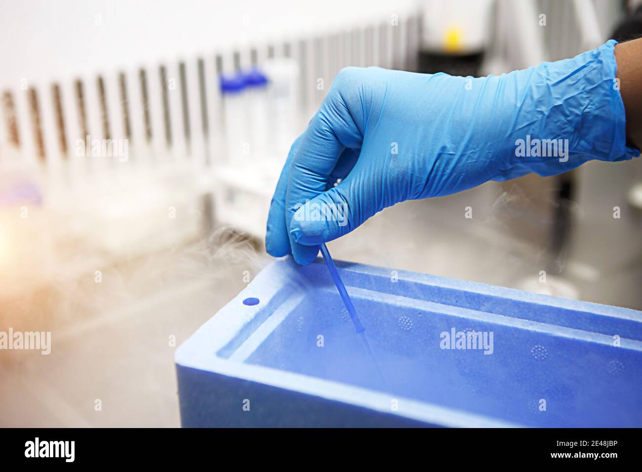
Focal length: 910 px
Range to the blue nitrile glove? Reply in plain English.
Its depth is about 45.7 centimetres.
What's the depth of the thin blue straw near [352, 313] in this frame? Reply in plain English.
Approximately 45.6 centimetres.
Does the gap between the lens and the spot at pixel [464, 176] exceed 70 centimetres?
Nope.
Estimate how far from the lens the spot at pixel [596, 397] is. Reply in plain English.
That's 42.4 centimetres.
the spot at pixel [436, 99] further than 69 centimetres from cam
Nope.
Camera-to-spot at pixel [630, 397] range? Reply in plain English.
42.0 centimetres, roughly.
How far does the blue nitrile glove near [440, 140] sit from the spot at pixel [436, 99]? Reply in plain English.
My estimate is 2.1 centimetres.
